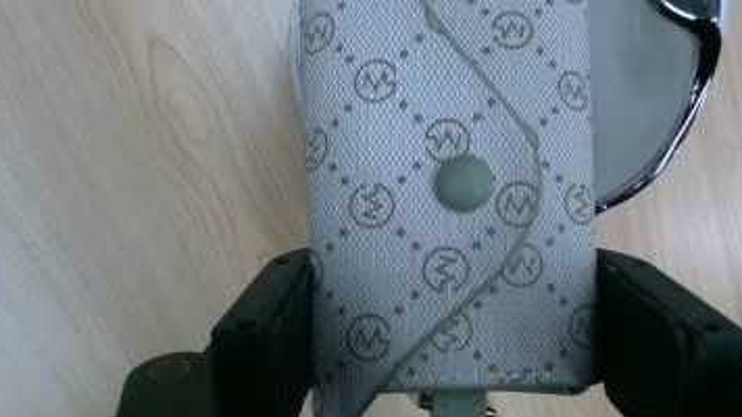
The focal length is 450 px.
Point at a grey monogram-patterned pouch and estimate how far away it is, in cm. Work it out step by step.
Position in the image: (442, 82)
Endpoints: (310, 213), (593, 204)
Span in pixels = sqrt((593 - 310)**2 + (213 - 204)**2) = 283 px
Physical span ~ 5.0 cm
Depth = focal length * physical span / span in pixels = 450 * 5.0 / 283 = 8.0 cm
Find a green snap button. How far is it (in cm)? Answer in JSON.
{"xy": [465, 176], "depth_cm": 7.5}
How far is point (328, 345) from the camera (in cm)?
7.8
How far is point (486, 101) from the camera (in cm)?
7.8
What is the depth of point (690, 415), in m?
0.065
